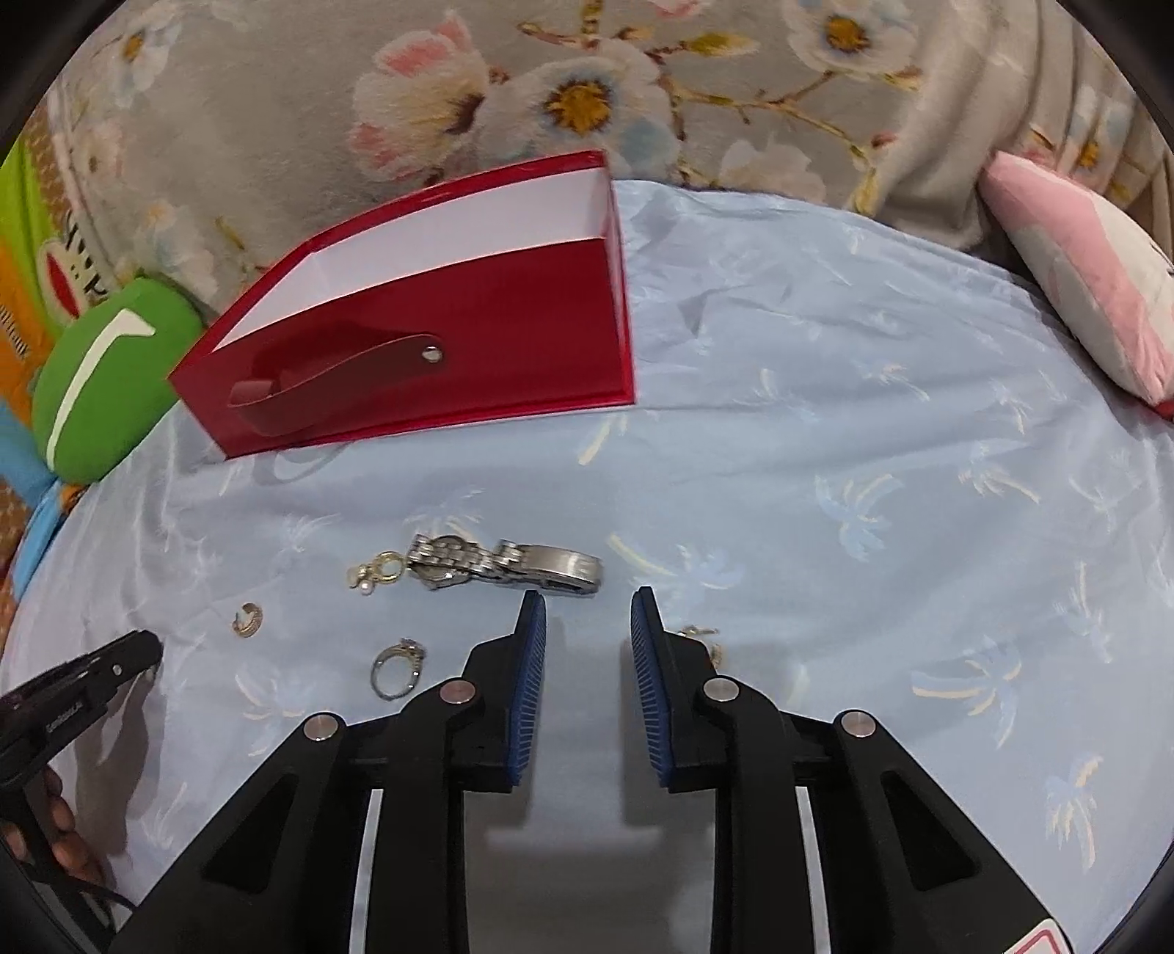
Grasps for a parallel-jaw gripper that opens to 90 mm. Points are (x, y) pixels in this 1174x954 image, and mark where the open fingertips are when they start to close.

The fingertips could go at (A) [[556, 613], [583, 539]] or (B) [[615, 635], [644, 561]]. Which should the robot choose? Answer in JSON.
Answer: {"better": "A", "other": "misses"}

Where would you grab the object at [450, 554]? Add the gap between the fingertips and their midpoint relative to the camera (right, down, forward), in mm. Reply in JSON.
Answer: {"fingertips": [[492, 600], [528, 535]], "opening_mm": 31, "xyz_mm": [-29, 27, 168]}

